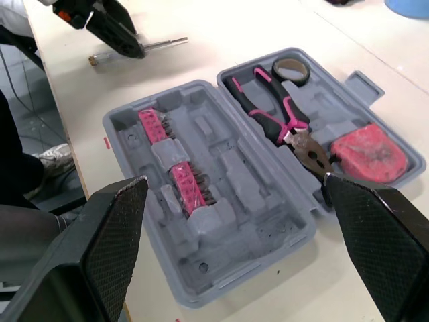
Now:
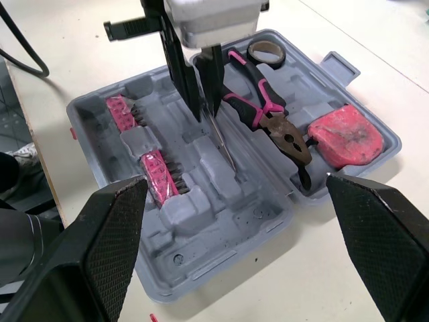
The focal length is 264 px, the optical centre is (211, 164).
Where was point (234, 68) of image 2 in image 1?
[259, 84]
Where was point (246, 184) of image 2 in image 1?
[270, 197]
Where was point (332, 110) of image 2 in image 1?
[356, 128]
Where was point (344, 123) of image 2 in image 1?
[368, 142]
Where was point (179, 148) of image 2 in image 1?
[206, 161]
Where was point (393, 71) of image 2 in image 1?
[418, 90]
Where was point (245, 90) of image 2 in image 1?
[270, 106]
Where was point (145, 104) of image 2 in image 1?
[174, 117]
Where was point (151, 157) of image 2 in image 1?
[180, 169]
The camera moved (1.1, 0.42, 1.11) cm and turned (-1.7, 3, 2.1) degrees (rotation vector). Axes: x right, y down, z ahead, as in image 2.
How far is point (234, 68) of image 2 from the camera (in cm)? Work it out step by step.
In image 1: (259, 84)
Lens distortion: small
With the camera's turn undone = (259, 84) rotated by (1.7, -3, -2.1) degrees = (242, 75)
Shift in x = 242 − 234 = 8 px, too small to triangulate
Estimated depth ≈ 29.2 cm
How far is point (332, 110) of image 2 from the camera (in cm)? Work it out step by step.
In image 1: (356, 128)
Lens distortion: small
With the camera's turn undone = (356, 128) rotated by (1.7, -3, -2.1) degrees = (338, 116)
Shift in x = 338 − 332 = 6 px, too small to triangulate
Estimated depth ≈ 25.1 cm
